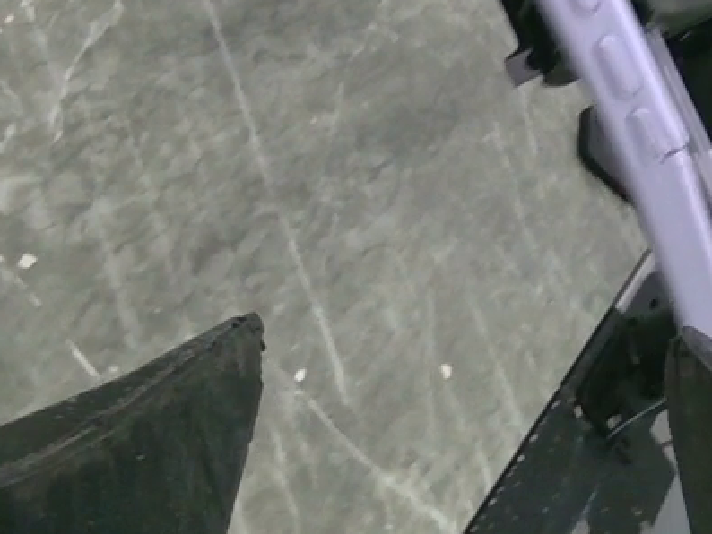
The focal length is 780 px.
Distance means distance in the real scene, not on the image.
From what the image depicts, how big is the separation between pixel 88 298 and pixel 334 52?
0.254 m

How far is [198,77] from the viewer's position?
0.469m

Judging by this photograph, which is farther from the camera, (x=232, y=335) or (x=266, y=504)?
(x=266, y=504)

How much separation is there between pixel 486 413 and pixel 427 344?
0.200 feet

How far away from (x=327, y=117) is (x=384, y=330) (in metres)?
0.148

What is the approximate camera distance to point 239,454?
14.4cm

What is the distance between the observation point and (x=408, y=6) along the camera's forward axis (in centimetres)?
62.1

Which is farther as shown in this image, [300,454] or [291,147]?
[291,147]

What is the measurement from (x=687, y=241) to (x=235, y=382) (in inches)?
3.34

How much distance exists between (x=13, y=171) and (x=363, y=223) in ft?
0.650

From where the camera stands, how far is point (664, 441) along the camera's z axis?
58.7cm

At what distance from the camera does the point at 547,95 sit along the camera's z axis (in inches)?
27.46

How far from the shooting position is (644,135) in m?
0.123

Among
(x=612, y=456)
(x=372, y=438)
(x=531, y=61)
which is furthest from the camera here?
(x=612, y=456)

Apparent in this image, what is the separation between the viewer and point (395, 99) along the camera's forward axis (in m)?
0.566

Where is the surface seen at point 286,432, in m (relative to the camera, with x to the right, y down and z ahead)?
(-0.034, 0.086, 0.415)

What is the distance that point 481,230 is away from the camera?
22.37 inches

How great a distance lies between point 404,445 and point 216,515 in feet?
1.084

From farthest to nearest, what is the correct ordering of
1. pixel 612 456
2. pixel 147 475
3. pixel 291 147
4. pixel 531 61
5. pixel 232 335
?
pixel 612 456 → pixel 291 147 → pixel 531 61 → pixel 232 335 → pixel 147 475

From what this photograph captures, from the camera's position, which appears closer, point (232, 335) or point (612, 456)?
point (232, 335)

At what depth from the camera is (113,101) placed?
16.99 inches

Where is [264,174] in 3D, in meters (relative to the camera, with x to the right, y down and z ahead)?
(-0.052, -0.054, 0.471)

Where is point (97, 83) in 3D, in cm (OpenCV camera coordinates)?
(-13.2, -9.6, 43.0)
